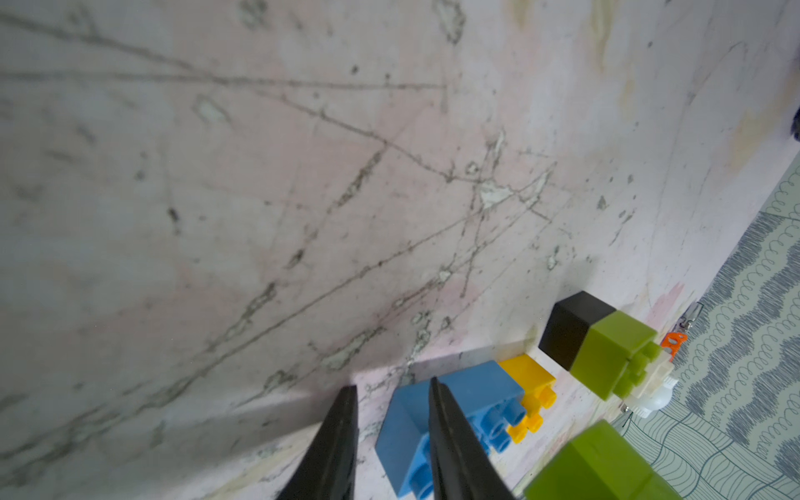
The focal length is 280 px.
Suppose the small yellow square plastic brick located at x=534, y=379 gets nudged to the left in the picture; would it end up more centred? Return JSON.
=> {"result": "yes"}
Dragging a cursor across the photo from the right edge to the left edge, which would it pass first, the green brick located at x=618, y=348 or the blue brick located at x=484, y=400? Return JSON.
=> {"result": "the green brick"}
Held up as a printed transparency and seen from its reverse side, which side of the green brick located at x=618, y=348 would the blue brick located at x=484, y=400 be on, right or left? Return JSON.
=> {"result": "right"}
